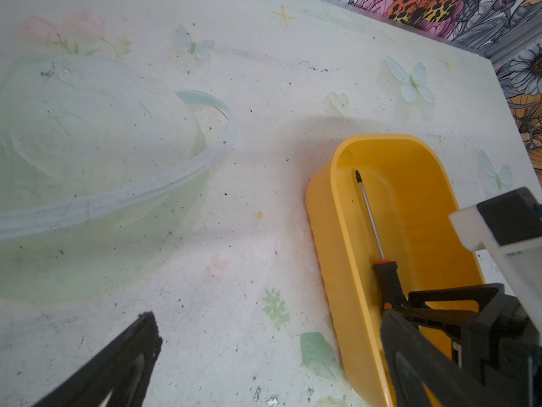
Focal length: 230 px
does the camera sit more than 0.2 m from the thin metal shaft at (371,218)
Yes.
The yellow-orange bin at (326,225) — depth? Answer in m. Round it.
0.22
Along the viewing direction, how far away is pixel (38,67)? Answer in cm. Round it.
19
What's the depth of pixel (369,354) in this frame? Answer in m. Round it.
0.18
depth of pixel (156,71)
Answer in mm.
229
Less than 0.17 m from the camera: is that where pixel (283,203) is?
No.
